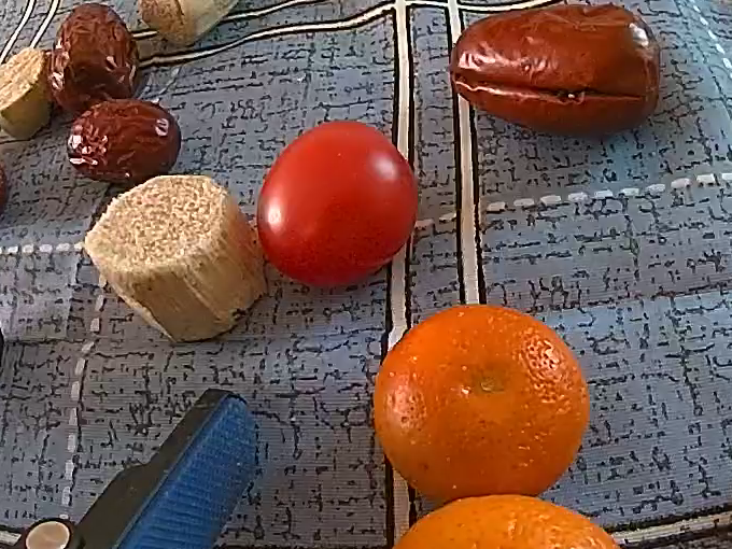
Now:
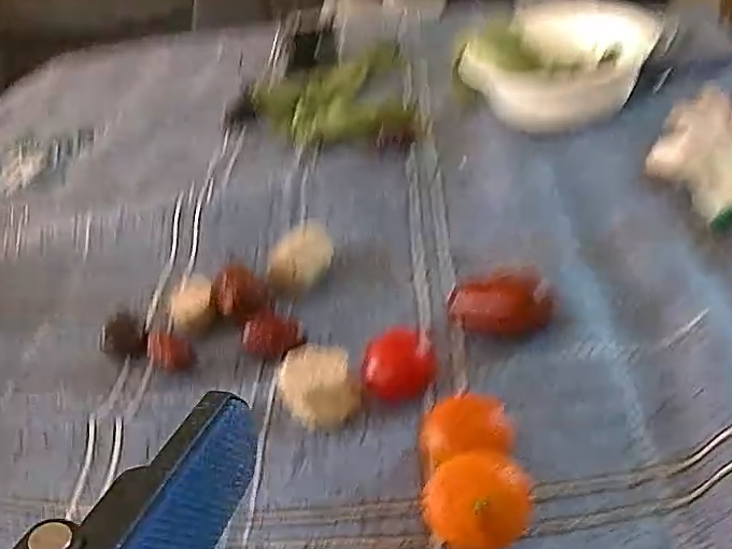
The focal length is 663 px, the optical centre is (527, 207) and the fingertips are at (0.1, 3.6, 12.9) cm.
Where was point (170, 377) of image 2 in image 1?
out of view
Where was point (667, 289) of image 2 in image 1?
out of view
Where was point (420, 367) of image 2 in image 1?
[381, 211]
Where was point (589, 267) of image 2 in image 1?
[711, 4]
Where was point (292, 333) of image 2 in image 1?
[154, 128]
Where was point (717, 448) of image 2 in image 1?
out of view
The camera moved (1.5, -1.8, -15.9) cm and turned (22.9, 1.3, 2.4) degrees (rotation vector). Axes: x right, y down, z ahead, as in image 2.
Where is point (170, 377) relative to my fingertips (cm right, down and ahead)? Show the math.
Match in image 1: out of view, so can't triangulate
Estimated depth ≈ 27.8 cm
Right of the camera ≈ -17.1 cm
Down from the camera ≈ 8.2 cm
From the fingertips = (right, down, depth) − fingertips = (-17.1, 8.2, 27.8) − (0.1, 3.6, 12.9) = (-17.2, 4.6, 14.9) cm
Between the fingers? no
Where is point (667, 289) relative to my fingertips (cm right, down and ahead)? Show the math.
Match in image 1: out of view, so can't triangulate
Estimated depth ≈ 32.4 cm
Right of the camera ≈ 7.0 cm
Down from the camera ≈ 4.1 cm
From the fingertips = (right, down, depth) − fingertips = (7.0, 4.1, 32.4) − (0.1, 3.6, 12.9) = (6.9, 0.5, 19.5) cm
Between the fingers? no
